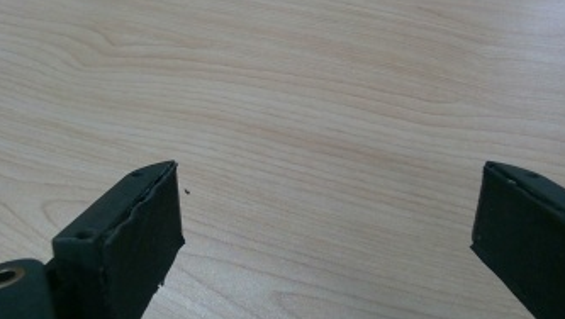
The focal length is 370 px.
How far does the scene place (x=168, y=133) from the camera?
0.20 metres

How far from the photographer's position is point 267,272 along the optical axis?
0.14 m

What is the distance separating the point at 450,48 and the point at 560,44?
6.9 cm

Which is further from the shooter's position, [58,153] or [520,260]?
[58,153]

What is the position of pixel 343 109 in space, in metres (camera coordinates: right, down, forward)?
(0.033, -0.027, 0.199)

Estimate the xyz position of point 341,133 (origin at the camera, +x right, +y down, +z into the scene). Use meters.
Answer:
(0.031, -0.014, 0.188)

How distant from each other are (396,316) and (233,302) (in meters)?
0.06

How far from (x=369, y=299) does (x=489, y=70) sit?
0.16 m

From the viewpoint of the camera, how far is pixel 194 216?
0.16 meters

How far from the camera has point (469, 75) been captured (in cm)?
21.0

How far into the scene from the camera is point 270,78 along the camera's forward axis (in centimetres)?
21.9

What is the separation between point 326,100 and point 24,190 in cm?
15.7

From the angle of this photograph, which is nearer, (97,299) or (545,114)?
(97,299)

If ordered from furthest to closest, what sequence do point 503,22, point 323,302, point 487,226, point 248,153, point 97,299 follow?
1. point 503,22
2. point 248,153
3. point 323,302
4. point 487,226
5. point 97,299

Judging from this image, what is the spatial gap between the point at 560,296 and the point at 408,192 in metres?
0.10

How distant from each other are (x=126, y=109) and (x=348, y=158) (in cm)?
12.7

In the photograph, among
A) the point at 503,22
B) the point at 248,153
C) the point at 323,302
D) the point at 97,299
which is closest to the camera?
the point at 97,299

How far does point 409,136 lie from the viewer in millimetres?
184

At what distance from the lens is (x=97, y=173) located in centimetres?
18.2

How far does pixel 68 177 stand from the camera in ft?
0.60

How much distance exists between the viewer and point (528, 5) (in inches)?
9.96

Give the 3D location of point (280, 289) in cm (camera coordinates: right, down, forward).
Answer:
(-0.1, 4.9, 14.1)

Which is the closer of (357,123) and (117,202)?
(117,202)
